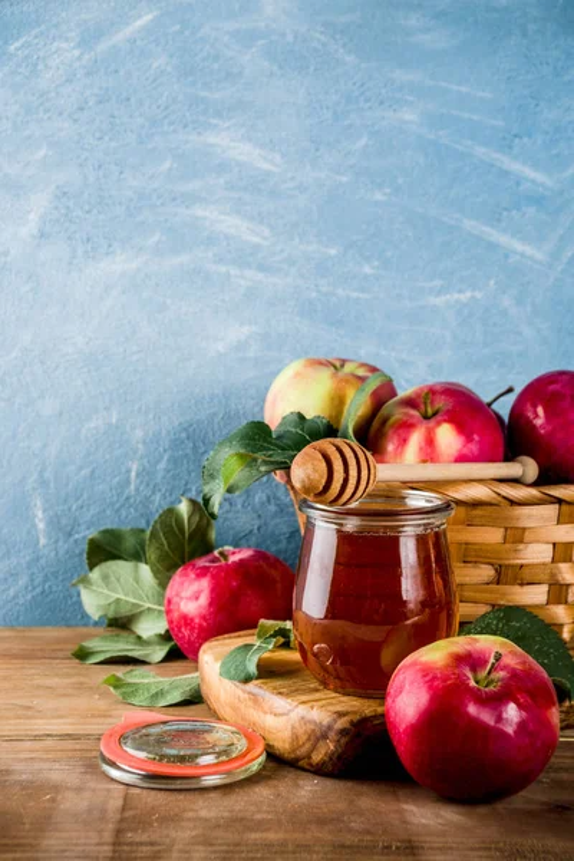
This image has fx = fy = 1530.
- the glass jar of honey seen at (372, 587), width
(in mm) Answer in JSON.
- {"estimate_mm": 77}
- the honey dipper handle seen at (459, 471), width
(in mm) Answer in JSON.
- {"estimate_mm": 8}
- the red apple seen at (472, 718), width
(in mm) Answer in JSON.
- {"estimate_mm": 73}
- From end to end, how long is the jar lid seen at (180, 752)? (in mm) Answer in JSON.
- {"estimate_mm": 73}
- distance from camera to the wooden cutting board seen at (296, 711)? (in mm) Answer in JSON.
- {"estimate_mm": 692}
